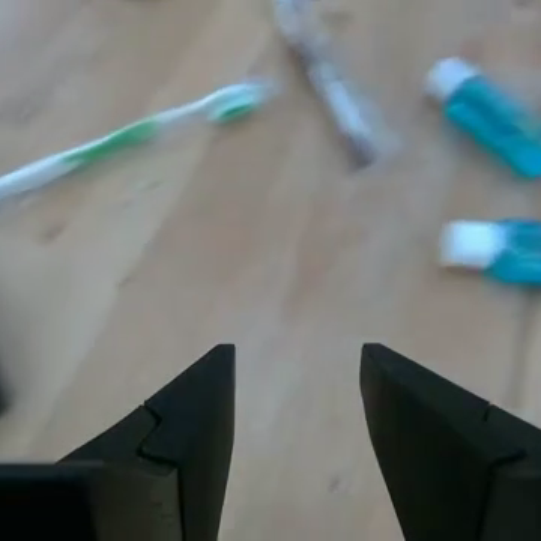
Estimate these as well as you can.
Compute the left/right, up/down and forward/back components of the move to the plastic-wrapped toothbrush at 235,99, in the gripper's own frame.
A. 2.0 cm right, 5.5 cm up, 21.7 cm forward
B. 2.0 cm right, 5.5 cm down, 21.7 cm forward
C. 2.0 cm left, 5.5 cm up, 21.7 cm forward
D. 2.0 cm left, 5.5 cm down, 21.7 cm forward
C.
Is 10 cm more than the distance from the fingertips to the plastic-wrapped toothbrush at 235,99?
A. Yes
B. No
B.
